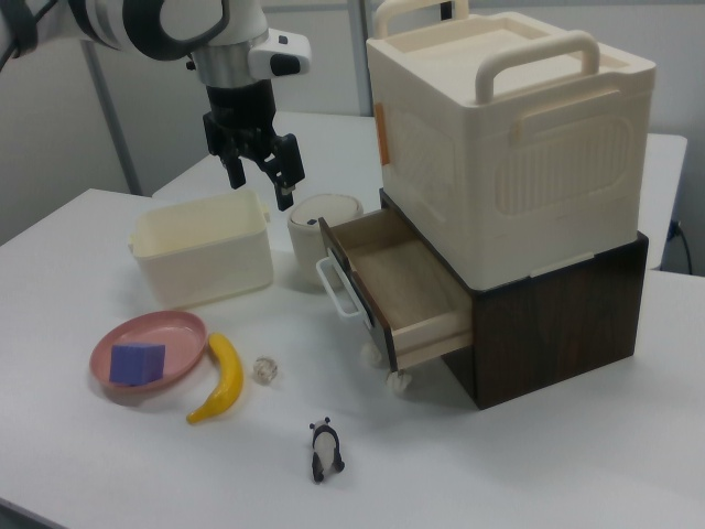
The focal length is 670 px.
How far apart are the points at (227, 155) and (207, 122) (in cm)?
4.8
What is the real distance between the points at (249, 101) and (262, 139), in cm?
4.9
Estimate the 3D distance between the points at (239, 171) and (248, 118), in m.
0.134
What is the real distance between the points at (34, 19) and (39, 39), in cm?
1.9
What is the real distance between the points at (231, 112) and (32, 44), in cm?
20.9
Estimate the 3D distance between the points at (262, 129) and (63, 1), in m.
0.240
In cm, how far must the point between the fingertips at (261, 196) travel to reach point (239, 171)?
4.9
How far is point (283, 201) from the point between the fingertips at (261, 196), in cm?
5.4
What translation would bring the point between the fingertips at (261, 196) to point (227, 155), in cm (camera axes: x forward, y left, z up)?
-2.9, 3.9, 4.8
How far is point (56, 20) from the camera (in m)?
0.664
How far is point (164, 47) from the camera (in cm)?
63.4
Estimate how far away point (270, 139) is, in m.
0.785
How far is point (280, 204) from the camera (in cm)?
83.3
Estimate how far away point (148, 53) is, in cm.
63.7
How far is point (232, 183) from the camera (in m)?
0.886
